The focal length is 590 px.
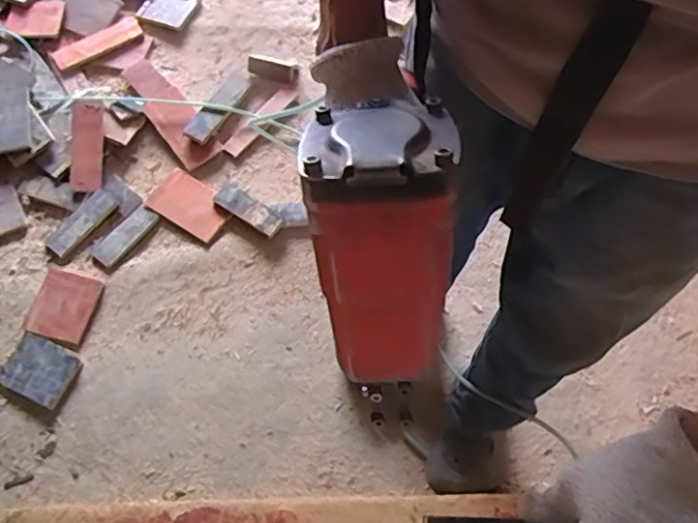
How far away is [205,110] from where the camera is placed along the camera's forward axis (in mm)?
1590

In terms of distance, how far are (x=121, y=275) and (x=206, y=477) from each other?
0.520 m

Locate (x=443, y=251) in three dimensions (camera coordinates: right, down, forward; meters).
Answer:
(0.046, -0.005, 0.285)

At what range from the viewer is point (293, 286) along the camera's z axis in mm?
1365

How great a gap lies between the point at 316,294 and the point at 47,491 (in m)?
0.687

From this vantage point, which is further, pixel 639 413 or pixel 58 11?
pixel 58 11

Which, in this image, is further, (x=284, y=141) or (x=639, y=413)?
(x=284, y=141)

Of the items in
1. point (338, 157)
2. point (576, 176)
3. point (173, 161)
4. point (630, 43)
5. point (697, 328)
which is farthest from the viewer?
point (173, 161)

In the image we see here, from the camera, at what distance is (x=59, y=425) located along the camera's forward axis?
47.40 inches

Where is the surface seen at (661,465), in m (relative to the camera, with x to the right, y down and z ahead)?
(0.179, 0.117, 0.340)

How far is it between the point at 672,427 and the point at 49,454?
1.202 metres

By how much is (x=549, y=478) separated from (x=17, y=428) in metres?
1.101

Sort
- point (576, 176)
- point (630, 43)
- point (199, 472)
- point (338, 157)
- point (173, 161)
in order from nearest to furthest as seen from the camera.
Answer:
point (338, 157), point (630, 43), point (576, 176), point (199, 472), point (173, 161)

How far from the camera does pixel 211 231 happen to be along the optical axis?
1.486 m

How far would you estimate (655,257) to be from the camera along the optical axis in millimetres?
533

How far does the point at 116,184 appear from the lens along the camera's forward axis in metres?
1.521

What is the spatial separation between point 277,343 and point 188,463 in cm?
30.7

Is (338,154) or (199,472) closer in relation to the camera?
(338,154)

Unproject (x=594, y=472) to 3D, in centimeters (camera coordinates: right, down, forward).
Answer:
(15.1, 13.0, 36.4)

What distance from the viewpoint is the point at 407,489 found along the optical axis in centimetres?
117.8

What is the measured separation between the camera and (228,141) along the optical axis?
1.569 m

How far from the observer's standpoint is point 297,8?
187.0 centimetres

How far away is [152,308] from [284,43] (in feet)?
2.977
